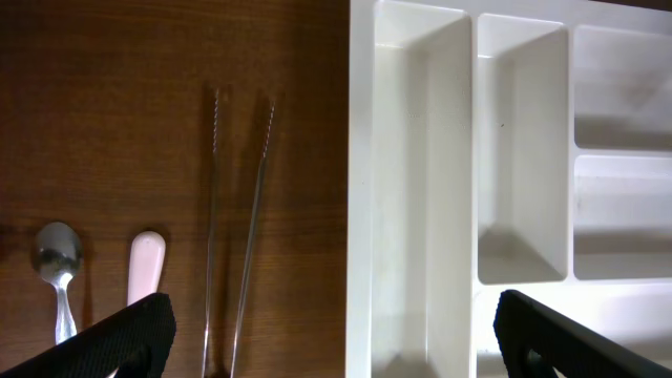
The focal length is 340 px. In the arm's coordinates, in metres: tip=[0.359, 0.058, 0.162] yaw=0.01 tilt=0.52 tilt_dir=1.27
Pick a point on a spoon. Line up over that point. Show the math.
Spoon: pixel (57, 253)
Going straight down, the gripper lands at: (296, 242)
Gap right in the picture ≈ -0.163 m
Gap up in the picture ≈ -0.006 m
Picture right, in the arm's axes = (cos(yaw), sin(yaw)) = (cos(0.01), sin(0.01)) = (1.000, 0.010)
Picture up, in the arm's axes = (-sin(yaw), cos(yaw)) = (-0.010, 1.000)
Move = gap right × picture right + gap up × picture up = -0.163 × (1.000, 0.010) + (-0.006) × (-0.010, 1.000) = (-0.163, -0.008) m
Goal = tip + move = (0.359, 0.058) + (-0.163, -0.008) = (0.196, 0.050) m
Distance to move = √((-0.163)² + (-0.008)²) = 0.163 m
Already lined up (within 0.02 m)? 0.163 ≥ 0.02, so no
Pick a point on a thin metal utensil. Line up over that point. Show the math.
Thin metal utensil: pixel (263, 163)
Going straight down, the gripper lands at: (296, 242)
Gap right in the picture ≈ -0.026 m
Gap up in the picture ≈ 0.060 m
Picture right, in the arm's axes = (cos(yaw), sin(yaw)) = (cos(0.01), sin(0.01)) = (1.000, 0.010)
Picture up, in the arm's axes = (-sin(yaw), cos(yaw)) = (-0.010, 1.000)
Move = gap right × picture right + gap up × picture up = -0.026 × (1.000, 0.010) + 0.060 × (-0.010, 1.000) = (-0.027, 0.060) m
Goal = tip + move = (0.359, 0.058) + (-0.027, 0.060) = (0.332, 0.118) m
Distance to move = √((-0.027)² + 0.060²) = 0.066 m
Already lined up (within 0.02 m)? 0.066 ≥ 0.02, so no
